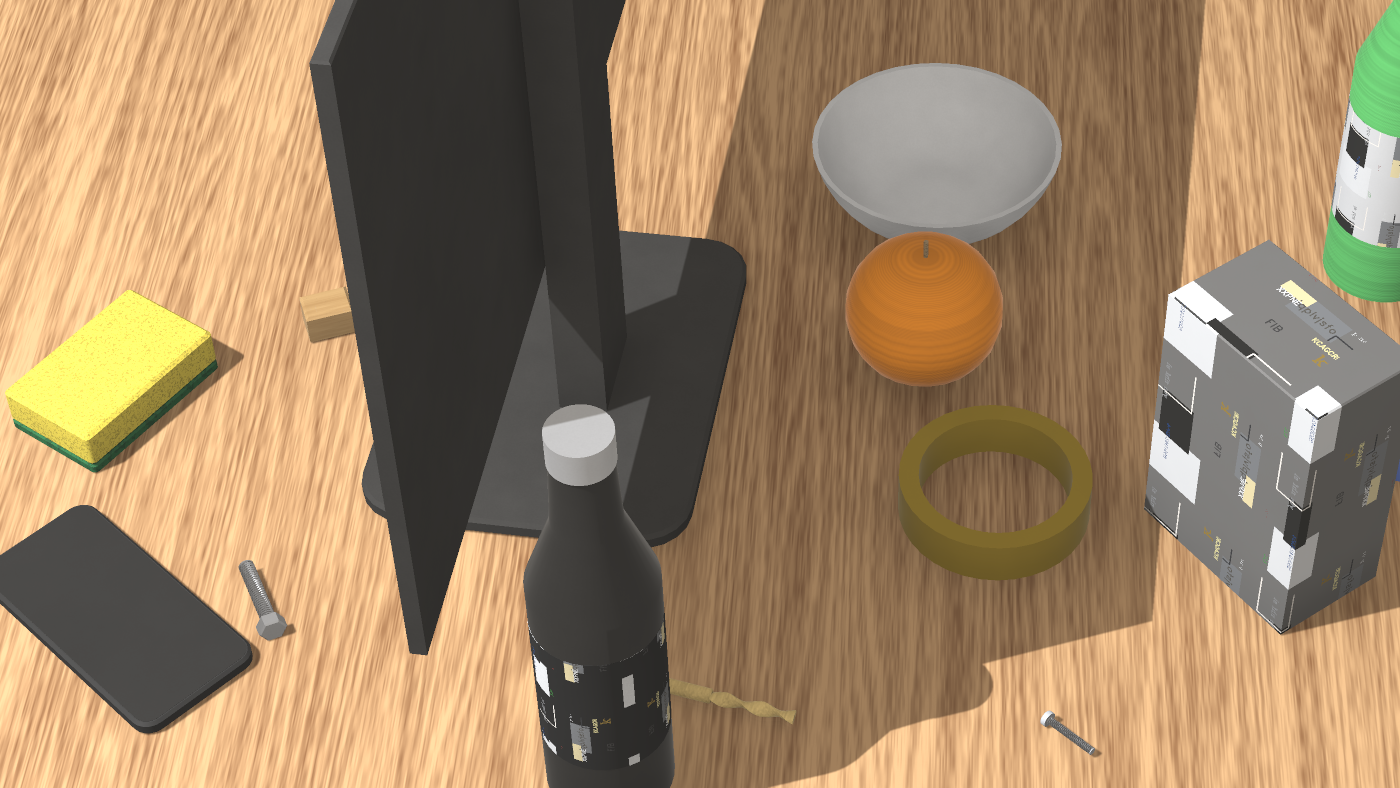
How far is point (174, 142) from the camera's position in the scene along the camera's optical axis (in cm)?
167.1

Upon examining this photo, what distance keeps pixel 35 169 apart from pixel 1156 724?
0.723 m

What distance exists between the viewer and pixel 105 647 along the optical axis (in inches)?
55.22

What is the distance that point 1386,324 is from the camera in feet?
5.038

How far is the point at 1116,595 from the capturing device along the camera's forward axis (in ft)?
4.638

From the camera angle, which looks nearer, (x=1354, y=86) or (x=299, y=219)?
(x=1354, y=86)

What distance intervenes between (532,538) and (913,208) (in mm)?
307

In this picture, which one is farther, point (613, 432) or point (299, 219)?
point (299, 219)

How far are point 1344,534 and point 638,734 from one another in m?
0.350

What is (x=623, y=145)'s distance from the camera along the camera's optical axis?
165.6 cm

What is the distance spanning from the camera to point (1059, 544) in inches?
55.84

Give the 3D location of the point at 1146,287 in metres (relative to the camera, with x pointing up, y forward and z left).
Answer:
(0.057, 1.561, -0.240)

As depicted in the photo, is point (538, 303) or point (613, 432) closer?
point (613, 432)

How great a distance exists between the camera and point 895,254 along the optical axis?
4.854ft

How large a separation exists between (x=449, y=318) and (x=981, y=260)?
0.351 m

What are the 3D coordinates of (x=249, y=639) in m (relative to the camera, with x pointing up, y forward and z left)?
(-0.120, 1.413, 0.219)

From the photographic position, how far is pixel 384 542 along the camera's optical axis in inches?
57.24

